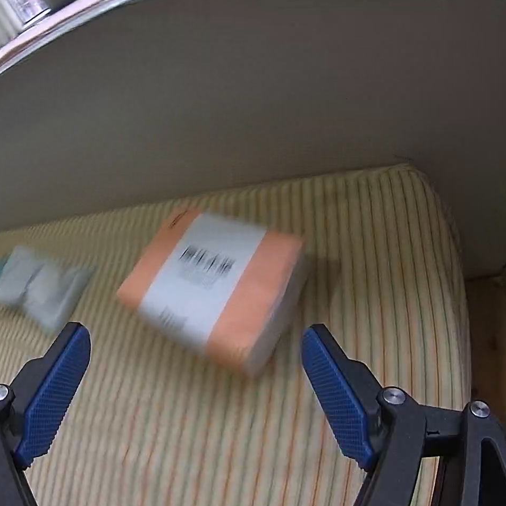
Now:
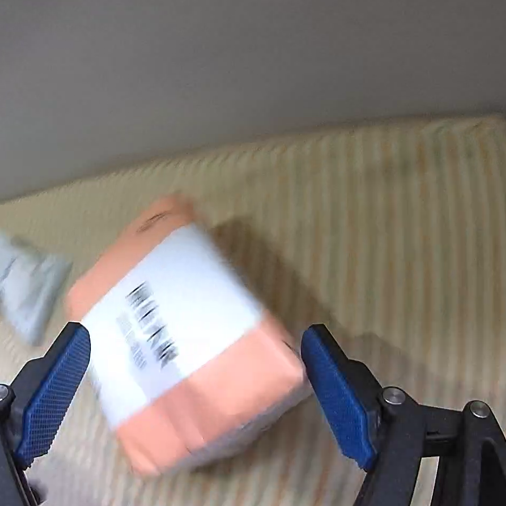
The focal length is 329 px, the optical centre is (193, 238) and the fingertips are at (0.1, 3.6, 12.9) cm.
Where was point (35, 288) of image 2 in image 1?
[62, 288]
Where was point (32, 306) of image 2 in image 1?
[58, 303]
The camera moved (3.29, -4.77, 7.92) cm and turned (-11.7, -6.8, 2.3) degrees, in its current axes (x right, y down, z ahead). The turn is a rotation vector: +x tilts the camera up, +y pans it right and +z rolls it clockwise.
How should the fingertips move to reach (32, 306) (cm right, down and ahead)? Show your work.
In image 1: (58, 303)
Lens distortion: too large to triangulate
Depth ≈ 22.5 cm
Right of the camera ≈ -12.2 cm
Down from the camera ≈ 5.2 cm
From the fingertips = (right, down, depth) − fingertips = (-12.2, 5.2, 22.5) − (0.1, 3.6, 12.9) = (-12.3, 1.6, 9.6) cm
Between the fingers? no
